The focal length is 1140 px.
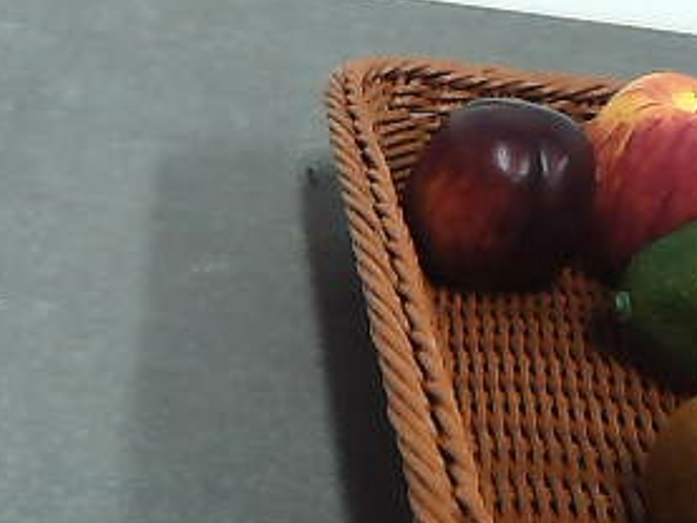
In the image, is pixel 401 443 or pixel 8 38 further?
pixel 8 38

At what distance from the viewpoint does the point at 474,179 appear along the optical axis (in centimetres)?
37.7

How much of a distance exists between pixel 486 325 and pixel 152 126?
190 millimetres

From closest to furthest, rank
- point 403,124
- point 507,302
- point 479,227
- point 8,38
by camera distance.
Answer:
1. point 479,227
2. point 507,302
3. point 403,124
4. point 8,38

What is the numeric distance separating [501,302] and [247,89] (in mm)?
208

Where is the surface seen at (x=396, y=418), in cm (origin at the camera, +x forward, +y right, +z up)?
(25.1, 1.0, -3.4)

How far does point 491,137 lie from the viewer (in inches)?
14.97

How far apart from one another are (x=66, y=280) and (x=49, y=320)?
0.085 ft

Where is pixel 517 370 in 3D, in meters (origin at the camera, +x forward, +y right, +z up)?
(0.370, 0.053, -0.035)

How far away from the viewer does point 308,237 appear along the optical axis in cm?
43.8

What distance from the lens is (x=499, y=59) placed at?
25.96 inches

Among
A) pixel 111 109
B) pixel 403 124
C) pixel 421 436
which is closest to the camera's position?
pixel 421 436

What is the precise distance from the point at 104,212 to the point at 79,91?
114 mm

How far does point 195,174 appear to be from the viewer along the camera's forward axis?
46.5cm

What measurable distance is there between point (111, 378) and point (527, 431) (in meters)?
0.123

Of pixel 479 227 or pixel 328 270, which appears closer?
pixel 479 227

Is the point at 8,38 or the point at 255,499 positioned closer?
the point at 255,499

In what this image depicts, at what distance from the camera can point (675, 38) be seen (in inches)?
29.70

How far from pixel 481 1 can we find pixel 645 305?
0.422m

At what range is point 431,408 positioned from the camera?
253mm

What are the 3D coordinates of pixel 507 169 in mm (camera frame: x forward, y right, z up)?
(375, 50, 29)

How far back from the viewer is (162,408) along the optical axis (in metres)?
0.329

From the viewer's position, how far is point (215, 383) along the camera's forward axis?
1.129 feet
